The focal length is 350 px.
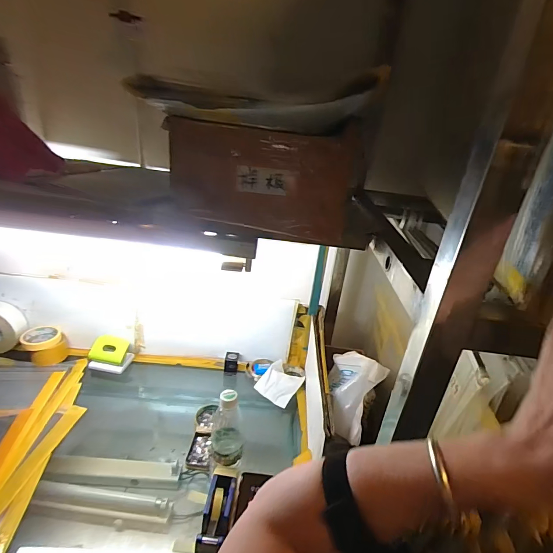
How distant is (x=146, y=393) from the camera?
1.231 metres

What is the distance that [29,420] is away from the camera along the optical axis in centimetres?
86.9

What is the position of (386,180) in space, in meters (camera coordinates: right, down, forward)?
(0.292, -0.252, 0.917)

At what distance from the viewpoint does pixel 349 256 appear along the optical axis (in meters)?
1.069

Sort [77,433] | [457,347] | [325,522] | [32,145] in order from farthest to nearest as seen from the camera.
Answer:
[77,433]
[32,145]
[457,347]
[325,522]

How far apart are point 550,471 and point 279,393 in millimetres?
825

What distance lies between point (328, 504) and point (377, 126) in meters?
0.878

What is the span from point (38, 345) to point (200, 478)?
2.125 ft

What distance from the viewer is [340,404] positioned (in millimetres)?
738

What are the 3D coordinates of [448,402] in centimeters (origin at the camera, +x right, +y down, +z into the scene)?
(21.8, 16.0, 43.3)

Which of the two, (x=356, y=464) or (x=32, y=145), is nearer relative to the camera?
(x=356, y=464)

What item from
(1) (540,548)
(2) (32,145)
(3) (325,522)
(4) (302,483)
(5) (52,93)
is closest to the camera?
(3) (325,522)

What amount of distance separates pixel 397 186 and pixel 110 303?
1.319 metres

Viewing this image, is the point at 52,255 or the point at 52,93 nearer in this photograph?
the point at 52,93

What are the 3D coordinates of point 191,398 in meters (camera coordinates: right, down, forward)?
(-0.316, 0.459, 1.314)

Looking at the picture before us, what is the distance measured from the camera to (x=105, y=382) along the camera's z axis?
3.713 ft

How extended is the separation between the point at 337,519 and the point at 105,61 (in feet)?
4.509

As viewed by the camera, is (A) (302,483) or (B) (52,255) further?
(B) (52,255)

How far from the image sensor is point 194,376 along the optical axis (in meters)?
1.274

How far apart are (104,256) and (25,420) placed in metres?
0.748

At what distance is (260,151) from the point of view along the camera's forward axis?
0.490 meters

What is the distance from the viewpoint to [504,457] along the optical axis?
230 mm

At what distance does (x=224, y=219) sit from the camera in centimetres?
58.2
